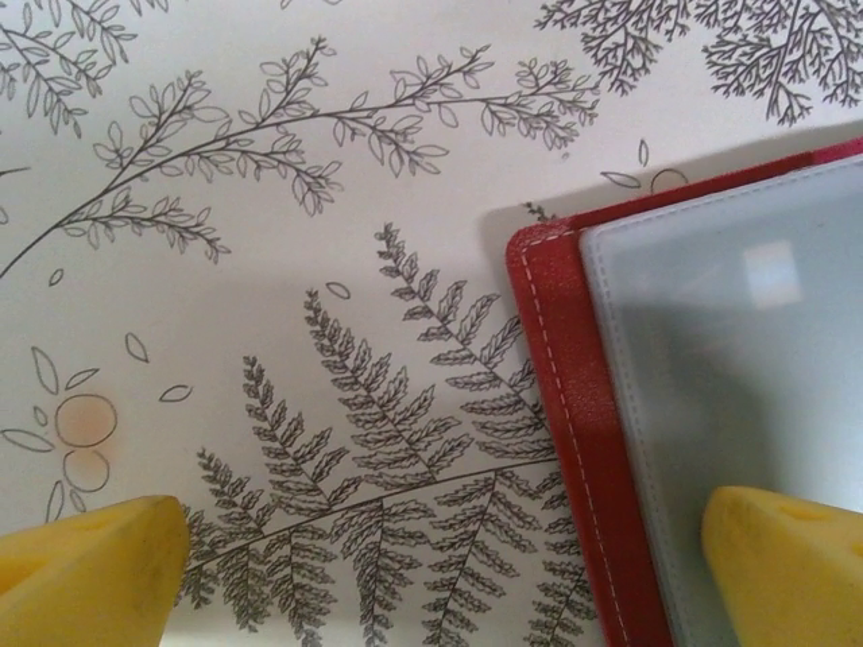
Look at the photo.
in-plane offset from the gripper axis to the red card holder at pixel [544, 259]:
1.8 centimeters right / 4.0 centimeters up.
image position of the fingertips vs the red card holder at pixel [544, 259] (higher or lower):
Lower.
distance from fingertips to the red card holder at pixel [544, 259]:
5.0 centimeters.
